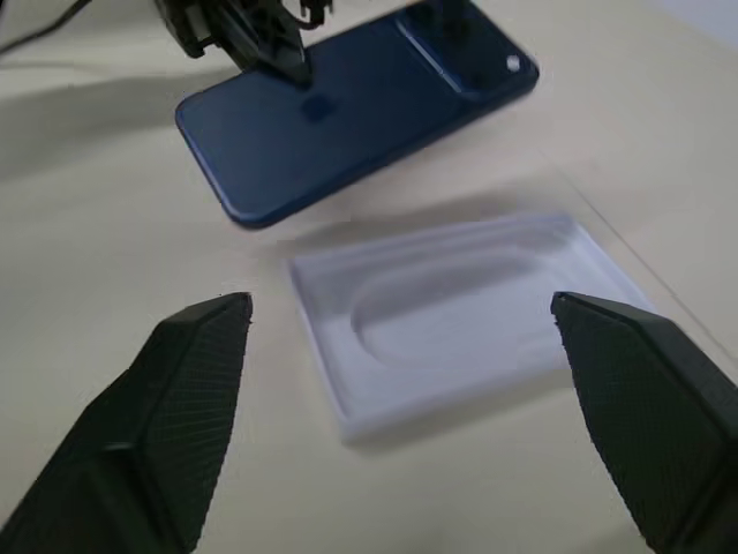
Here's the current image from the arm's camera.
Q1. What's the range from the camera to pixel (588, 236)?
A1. About 0.279 meters

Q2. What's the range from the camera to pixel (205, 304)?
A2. About 0.090 meters

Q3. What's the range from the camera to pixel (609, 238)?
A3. About 0.280 meters

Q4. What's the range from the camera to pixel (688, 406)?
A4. About 0.061 meters

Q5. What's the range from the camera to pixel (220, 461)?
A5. About 0.078 meters

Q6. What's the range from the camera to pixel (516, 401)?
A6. About 0.203 meters

